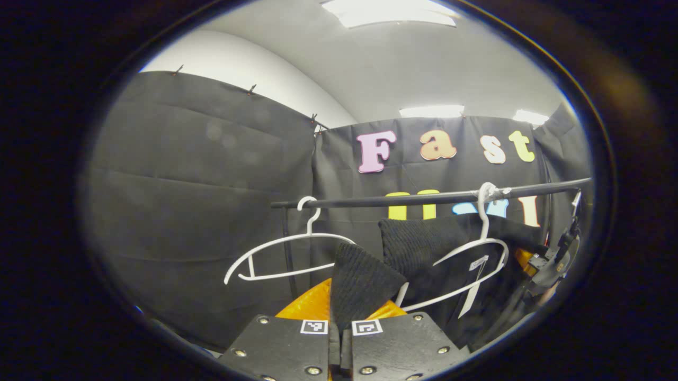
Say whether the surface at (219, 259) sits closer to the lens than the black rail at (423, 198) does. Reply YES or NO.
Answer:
NO
